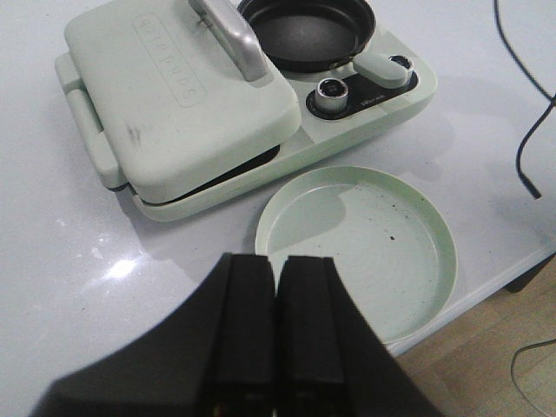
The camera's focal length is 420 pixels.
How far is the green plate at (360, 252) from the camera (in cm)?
38.4
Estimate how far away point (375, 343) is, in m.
0.08
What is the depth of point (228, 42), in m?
0.37
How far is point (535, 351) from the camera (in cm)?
110.1
